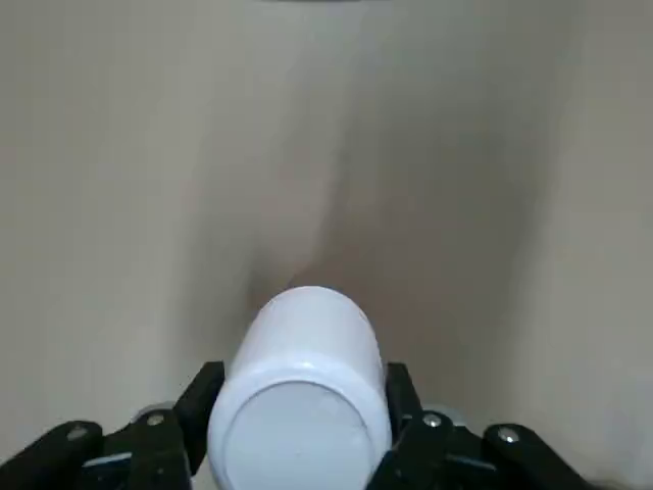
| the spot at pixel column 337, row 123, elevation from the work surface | 0.00 meters |
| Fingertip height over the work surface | 0.10 meters |
